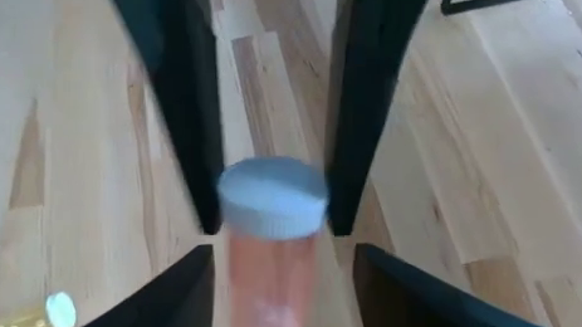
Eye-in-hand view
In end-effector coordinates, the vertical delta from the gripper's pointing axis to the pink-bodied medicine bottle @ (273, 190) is 0.022 m up.
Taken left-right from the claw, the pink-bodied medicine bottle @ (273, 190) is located 0.005 m left.
